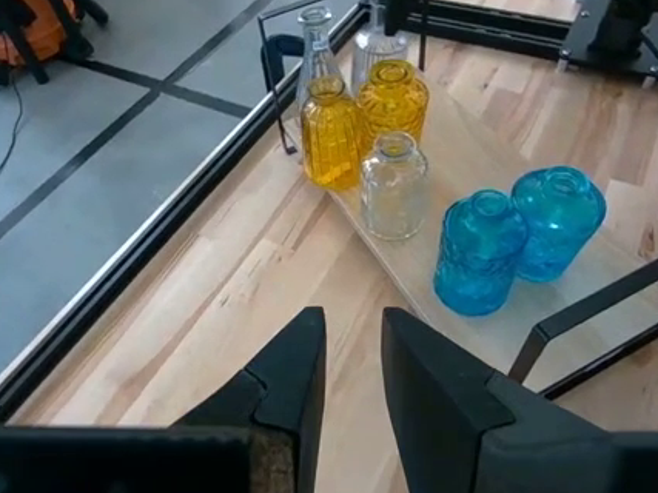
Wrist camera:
Prompt: Tell me how far the end effector's fingertips are from the yellow vase near x=332, y=117. In mm, please.
Response: about 384 mm

Prompt: Tell me the sideways distance I'd have to cover to line up with the amber vase near x=393, y=97. In mm, please.
Response: right 65 mm

Prompt: The blue vase near x=486, y=233 sideways from the fingers: how far, in mm?
Response: right 112 mm

Prompt: Vertically, in the tool's frame, how far is it from the tool tip's line to the amber vase near x=393, y=97, in mm?
Response: up 23 mm

Prompt: How far ahead of the fingertips, along the approach axis, is the blue vase near x=486, y=233, in mm?
Response: about 240 mm

